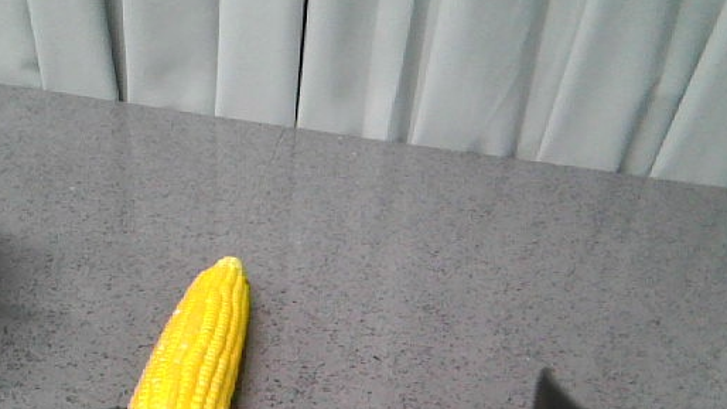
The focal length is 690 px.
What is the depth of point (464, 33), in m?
0.697
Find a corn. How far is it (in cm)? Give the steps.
Location: (197, 365)
Endpoints: (154, 345), (238, 381)
Apparent size = √((238 − 154)² + (381 − 345)²) = 91 px
Real size ≈ 5.2 cm
Distance = focal length × real size ÷ apparent size = 690 × 5.2 ÷ 91 = 39.4 cm
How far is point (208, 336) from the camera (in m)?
0.407
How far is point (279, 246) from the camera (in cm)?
57.7
